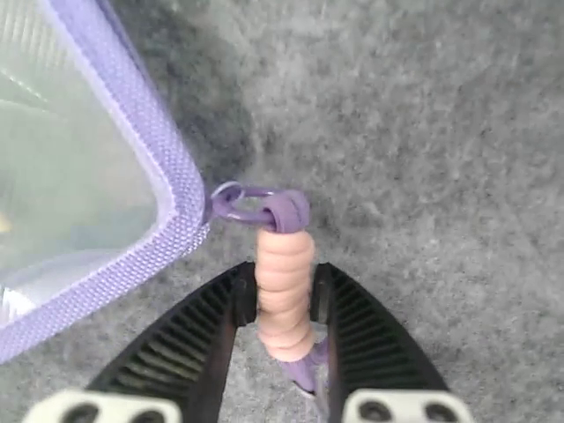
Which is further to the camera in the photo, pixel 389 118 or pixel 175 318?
pixel 389 118

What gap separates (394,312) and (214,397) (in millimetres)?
87

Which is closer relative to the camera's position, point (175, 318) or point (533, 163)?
point (175, 318)

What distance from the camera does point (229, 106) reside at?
0.413 feet

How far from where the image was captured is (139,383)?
7.7cm

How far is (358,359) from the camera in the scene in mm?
87

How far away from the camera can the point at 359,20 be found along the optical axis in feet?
0.385

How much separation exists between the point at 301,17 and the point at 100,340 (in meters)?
0.141

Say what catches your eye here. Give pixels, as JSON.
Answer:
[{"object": "purple ring", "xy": [236, 202]}]

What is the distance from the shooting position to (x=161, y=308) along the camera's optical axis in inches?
6.06

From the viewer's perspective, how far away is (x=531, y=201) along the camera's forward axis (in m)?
0.138

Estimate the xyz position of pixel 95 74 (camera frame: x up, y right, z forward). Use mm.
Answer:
(32, -45, 92)

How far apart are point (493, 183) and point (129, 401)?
125mm

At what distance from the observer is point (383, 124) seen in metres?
0.128

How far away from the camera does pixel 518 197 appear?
5.41 inches

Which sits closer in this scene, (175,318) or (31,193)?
(175,318)

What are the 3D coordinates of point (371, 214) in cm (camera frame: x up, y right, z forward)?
(-0.1, 2.8, 13.9)
